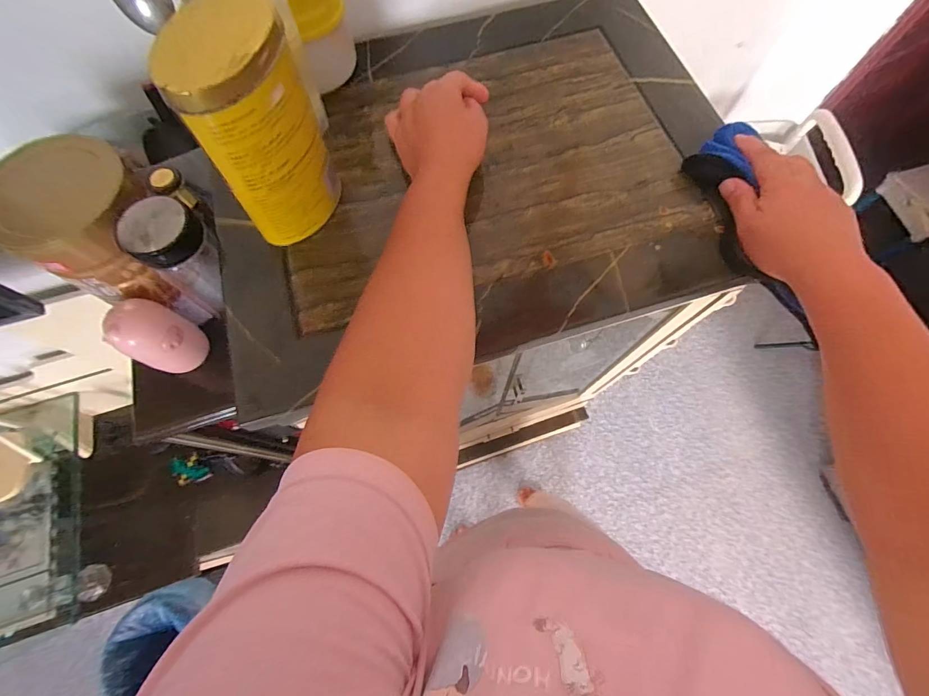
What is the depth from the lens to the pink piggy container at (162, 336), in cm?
45.7
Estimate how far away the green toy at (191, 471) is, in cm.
102.1
